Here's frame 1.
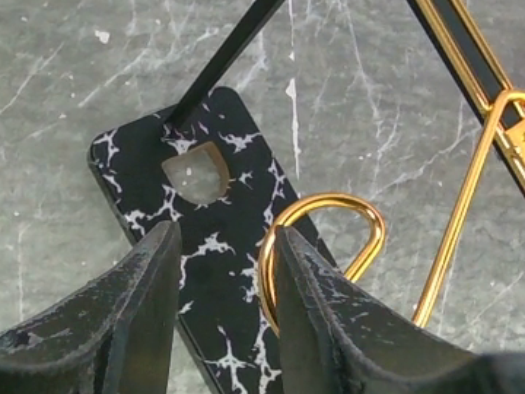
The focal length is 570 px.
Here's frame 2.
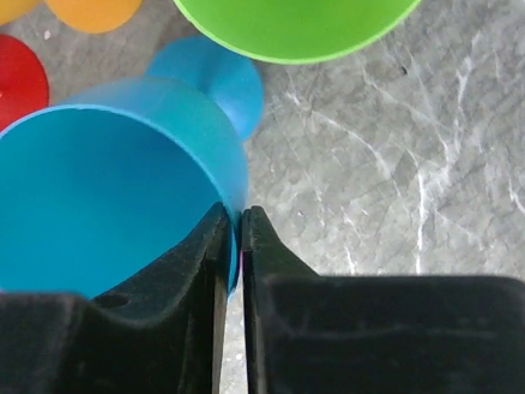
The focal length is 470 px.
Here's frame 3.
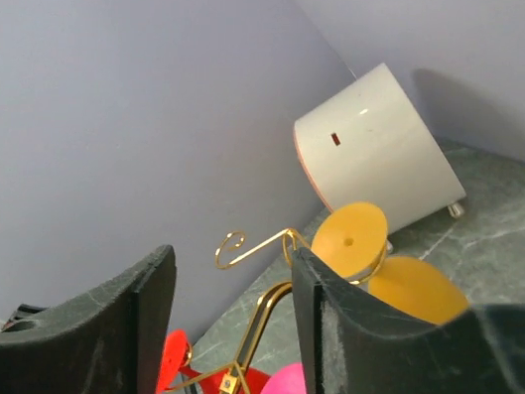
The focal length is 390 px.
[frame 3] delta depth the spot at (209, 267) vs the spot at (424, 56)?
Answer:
0.272 m
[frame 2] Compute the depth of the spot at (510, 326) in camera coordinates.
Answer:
0.034 m
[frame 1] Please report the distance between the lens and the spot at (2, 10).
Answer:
0.433 m
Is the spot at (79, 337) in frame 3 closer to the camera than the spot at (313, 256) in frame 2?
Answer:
Yes
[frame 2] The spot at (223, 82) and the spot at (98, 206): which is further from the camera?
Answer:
The spot at (223, 82)
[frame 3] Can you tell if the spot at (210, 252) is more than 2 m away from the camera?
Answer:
No
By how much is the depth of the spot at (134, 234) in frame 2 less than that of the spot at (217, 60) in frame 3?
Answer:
0.529 m
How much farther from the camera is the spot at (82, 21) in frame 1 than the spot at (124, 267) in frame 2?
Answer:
0.278 m
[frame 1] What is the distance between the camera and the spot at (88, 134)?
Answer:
0.437 m
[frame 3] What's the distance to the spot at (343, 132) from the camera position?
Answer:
0.558 m
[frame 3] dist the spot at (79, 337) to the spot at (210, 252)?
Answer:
0.798 m
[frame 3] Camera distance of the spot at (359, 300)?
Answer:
0.089 m
